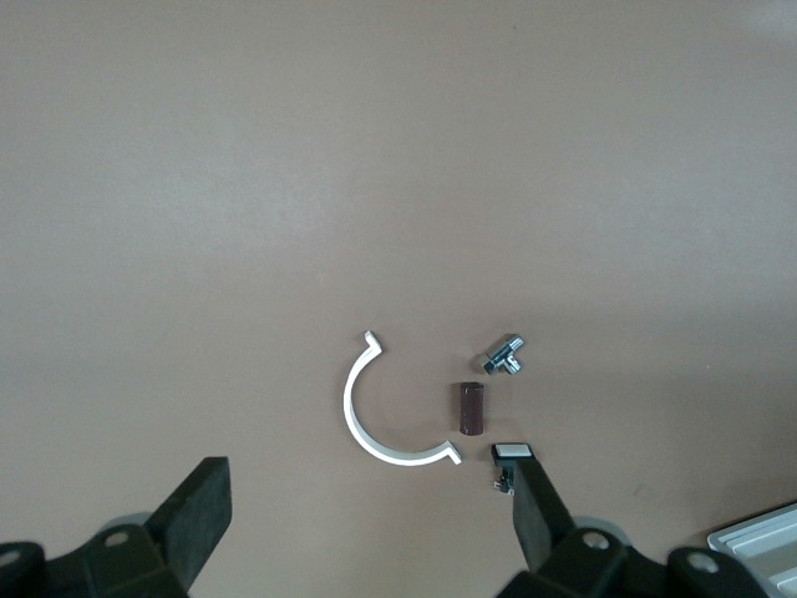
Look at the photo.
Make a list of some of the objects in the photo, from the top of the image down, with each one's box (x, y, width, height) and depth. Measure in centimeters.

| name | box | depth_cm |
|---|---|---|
| white curved plastic piece | [344, 330, 118, 136] | 60.2 |
| metal pipe fitting | [479, 334, 45, 41] | 59.1 |
| dark brown cylinder | [460, 382, 24, 54] | 59.2 |

